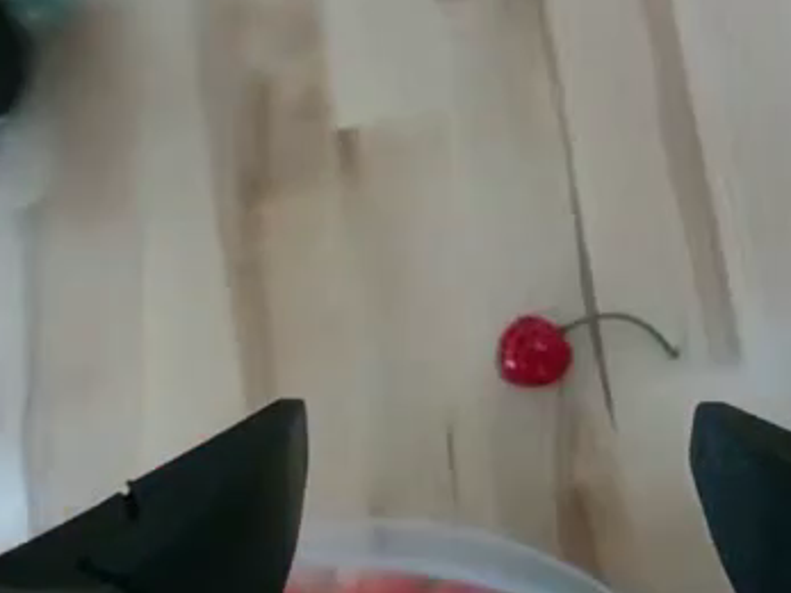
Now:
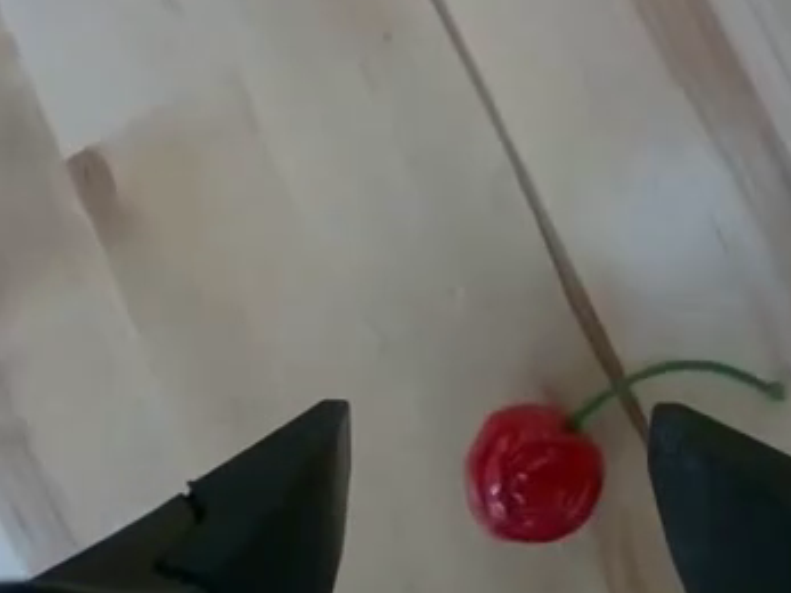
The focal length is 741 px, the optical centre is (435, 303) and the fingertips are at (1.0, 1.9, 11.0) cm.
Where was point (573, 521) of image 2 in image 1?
[547, 380]
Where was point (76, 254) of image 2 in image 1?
[327, 182]
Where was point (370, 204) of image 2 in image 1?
[490, 199]
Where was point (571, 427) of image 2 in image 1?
[560, 332]
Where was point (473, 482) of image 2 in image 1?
[499, 349]
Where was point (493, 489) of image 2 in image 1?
[509, 355]
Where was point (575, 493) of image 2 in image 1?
[551, 367]
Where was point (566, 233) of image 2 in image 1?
[589, 238]
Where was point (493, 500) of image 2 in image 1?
[507, 360]
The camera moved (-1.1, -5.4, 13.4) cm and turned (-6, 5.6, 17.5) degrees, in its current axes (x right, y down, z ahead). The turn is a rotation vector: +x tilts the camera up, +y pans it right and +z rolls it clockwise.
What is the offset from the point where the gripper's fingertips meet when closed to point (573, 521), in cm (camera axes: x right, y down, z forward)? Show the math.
In image 1: (547, 380)
Lens distortion: small
Corrected for the turn = (547, 380) rotated by (6, -5.6, -17.5) degrees = (481, 277)
Shift in y = 277 - 521 = -244 px
Pixels from centre = 277 - 303 = -26 px
Depth = (focal length * move down - pixels from centre * move ahead) / shift = (741 * (-5.4) - (-26) * 13.4) / (-244) = (-4001.4 - (-348.4)) / (-244) = -3653 / (-244) = 15.0 cm
Right of the camera = (x - centre x) * depth / focal length = (573 - 435) * 15.0 / 741 = 2.8 cm
Down from the camera = (y - centre y) * depth / focal length = (521 - 303) * 15.0 / 741 = 4.4 cm
Offset = (right, down, depth) - fingertips = (2.8, 4.4, 15.0) - (1.0, 1.9, 11.0) = (1.8, 2.5, 4.0) cm
Between the fingers? no
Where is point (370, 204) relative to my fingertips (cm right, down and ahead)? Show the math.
In image 1: (490, 199)
Lens distortion: small
Corrected for the turn = (490, 199) rotated by (6, -5.6, -17.5) degrees = (372, 119)
Shift in y = 119 - 204 = -85 px
Pixels from centre = 119 - 303 = -184 px
Depth = (focal length * move down - pixels from centre * move ahead) / shift = (741 * (-5.4) - (-184) * 13.4) / (-85) = (-4001.4 - (-2465.6)) / (-85) = -1535.8 / (-85) = 18.1 cm
Right of the camera = (x - centre x) * depth / focal length = (370 - 435) * 18.1 / 741 = -1.6 cm
Down from the camera = (y - centre y) * depth / focal length = (204 - 303) * 18.1 / 741 = -2.4 cm
Offset = (right, down, depth) - fingertips = (-1.6, -2.4, 18.1) - (1.0, 1.9, 11.0) = (-2.6, -4.3, 7.1) cm
Between the fingers? no
